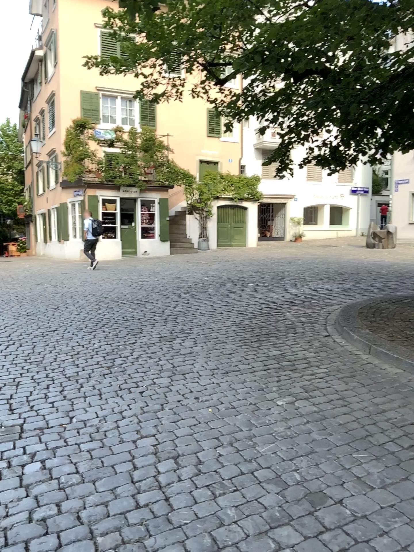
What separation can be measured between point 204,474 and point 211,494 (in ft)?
0.62

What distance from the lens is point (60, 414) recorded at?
11.6ft

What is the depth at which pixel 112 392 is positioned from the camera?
12.9ft

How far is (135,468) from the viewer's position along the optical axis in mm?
2721

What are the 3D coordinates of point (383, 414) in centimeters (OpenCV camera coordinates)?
(130, 103, 339)

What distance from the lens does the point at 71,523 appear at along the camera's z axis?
2242mm

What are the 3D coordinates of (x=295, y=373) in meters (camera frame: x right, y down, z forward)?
(0.82, 0.93, 4.31)

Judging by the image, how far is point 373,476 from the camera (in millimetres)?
2596

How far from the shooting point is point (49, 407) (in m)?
3.65

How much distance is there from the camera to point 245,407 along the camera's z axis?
11.7ft

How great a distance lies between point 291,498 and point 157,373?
7.31ft

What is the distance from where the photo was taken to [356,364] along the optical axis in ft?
14.7

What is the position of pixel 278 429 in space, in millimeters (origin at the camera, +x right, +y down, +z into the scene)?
(486, 1070, 3176)

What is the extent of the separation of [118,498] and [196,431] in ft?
2.74

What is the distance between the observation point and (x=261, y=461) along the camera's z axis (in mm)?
2756
